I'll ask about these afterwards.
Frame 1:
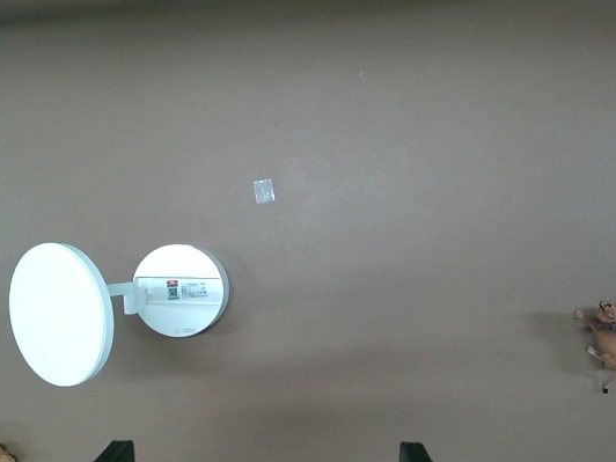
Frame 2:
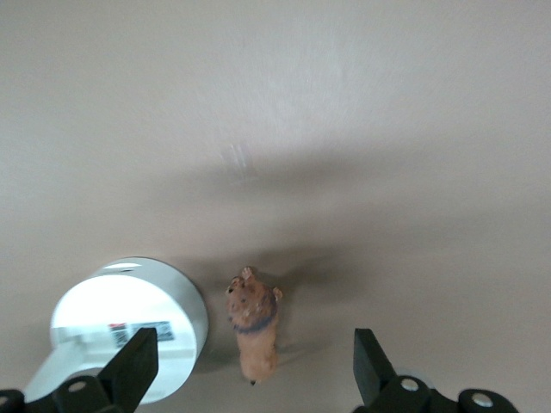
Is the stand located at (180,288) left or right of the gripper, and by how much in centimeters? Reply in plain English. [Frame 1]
Estimate: 13.8 cm left.

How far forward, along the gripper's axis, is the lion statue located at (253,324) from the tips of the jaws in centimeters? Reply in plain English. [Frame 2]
I'd say 4.5 cm.

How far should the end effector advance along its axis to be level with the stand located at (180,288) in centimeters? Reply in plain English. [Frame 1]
Something like 40.7 cm.

